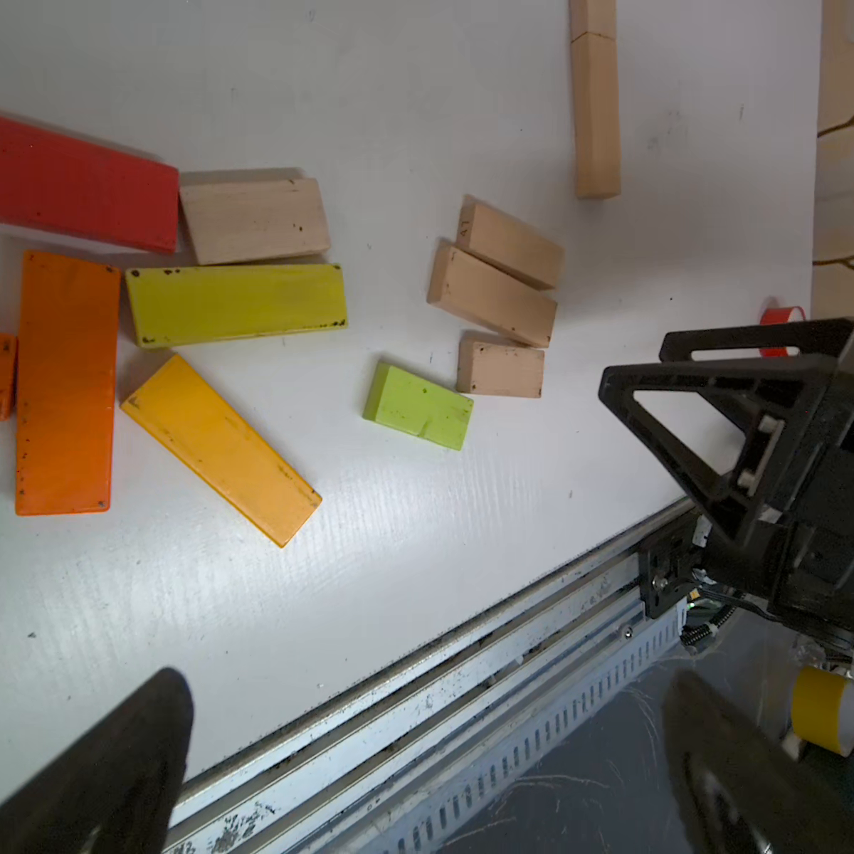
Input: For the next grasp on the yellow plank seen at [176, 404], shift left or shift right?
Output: Left!
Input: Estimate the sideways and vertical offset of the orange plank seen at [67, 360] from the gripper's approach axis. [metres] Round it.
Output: Move the gripper 0.13 metres left and 0.03 metres up.
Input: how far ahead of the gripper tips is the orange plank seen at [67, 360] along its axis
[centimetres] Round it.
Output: Still 10 centimetres.
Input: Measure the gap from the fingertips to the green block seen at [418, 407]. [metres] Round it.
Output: That's about 0.17 metres.
